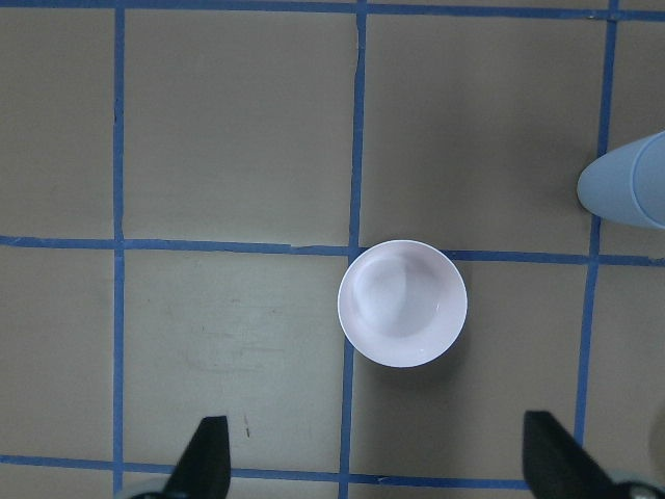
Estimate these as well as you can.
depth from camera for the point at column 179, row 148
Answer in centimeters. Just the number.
48.9
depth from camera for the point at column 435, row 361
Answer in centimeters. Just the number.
49.6
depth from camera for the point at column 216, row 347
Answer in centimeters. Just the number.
50.2
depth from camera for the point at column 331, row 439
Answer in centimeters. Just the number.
50.5
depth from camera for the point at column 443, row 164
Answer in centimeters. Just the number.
48.2
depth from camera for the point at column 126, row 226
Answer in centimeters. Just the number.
49.6
